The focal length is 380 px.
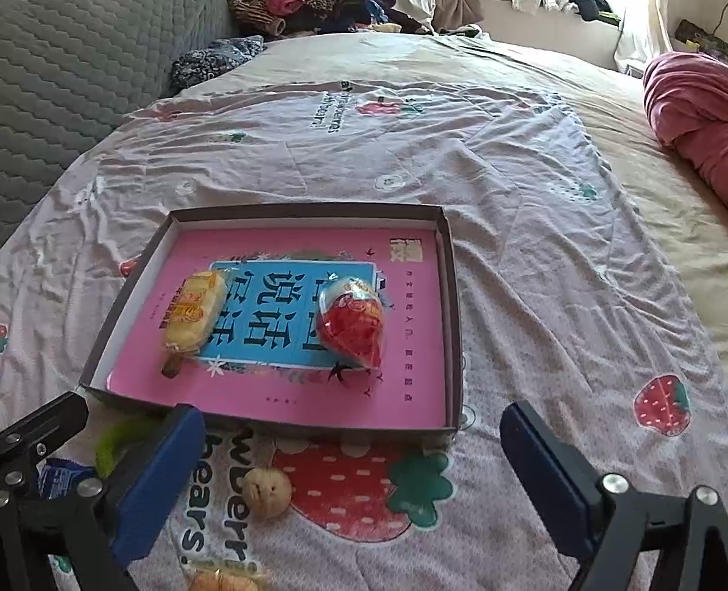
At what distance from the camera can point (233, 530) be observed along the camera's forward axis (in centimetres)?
19.9

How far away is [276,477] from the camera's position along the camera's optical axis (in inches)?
8.35

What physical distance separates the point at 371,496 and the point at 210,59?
1184mm

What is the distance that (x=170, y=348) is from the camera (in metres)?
0.27

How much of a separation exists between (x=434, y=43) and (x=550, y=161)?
0.91m

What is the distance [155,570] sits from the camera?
17.2 cm

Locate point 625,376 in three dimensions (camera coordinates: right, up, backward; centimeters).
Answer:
(22.3, -6.8, -25.6)

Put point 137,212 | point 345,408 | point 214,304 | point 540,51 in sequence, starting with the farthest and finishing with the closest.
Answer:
point 540,51, point 137,212, point 214,304, point 345,408

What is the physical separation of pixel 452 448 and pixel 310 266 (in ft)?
0.68

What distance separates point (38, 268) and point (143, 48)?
81.9cm

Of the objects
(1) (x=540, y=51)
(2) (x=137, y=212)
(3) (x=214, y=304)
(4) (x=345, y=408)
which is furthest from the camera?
(1) (x=540, y=51)

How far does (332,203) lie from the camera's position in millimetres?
372

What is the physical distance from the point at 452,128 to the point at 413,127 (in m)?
0.06

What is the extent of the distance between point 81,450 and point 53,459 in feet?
0.12

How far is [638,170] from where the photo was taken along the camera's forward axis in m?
0.48

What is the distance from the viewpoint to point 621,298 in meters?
0.31

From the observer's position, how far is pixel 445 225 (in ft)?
1.13

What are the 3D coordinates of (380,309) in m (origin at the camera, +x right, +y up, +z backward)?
(0.012, -0.010, -0.265)

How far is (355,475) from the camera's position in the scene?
0.749ft

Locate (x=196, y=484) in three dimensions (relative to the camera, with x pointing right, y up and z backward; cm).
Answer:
(-12.0, -13.6, -22.4)

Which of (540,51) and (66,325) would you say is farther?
(540,51)

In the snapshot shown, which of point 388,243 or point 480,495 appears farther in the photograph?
point 388,243
